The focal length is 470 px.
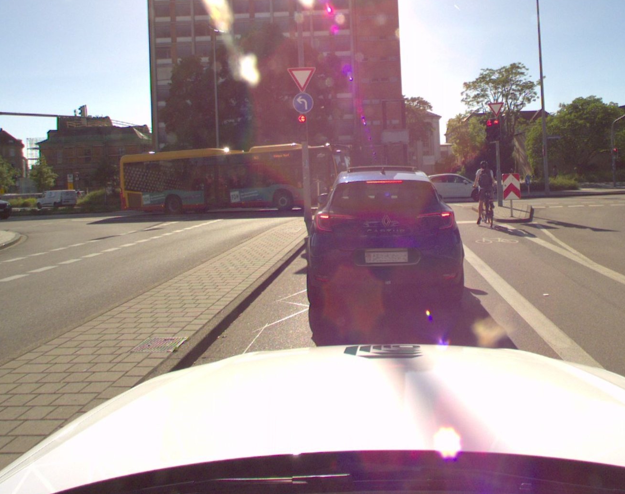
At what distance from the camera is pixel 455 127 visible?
242ft

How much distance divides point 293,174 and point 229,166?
11.5ft

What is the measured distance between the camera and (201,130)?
51.1m

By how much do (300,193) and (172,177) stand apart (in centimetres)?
706

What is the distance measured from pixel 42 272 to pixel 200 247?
2820 millimetres

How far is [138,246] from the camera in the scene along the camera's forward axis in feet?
38.7

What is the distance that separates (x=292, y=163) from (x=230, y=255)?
608 inches

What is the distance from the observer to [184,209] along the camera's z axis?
23947 mm

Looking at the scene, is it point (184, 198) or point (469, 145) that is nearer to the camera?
point (184, 198)

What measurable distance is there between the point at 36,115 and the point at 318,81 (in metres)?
32.4

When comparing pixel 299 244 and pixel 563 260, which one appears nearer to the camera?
pixel 563 260

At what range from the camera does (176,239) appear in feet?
41.2

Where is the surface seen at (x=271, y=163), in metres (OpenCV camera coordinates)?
(-1.88, -3.90, 22.19)

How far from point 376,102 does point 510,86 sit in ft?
73.7

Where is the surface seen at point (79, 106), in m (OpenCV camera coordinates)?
(-13.28, -8.12, 28.04)

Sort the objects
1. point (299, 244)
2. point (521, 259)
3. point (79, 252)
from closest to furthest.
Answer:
1. point (521, 259)
2. point (299, 244)
3. point (79, 252)

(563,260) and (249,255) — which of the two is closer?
(563,260)

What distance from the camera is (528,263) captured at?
7.18m

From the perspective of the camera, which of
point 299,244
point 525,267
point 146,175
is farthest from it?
point 146,175

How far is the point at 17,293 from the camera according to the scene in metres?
7.58

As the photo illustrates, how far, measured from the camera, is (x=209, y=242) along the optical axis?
37.5ft

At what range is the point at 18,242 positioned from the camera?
15.9 m

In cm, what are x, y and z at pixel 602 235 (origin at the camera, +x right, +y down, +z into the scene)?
(629, -18, 946)
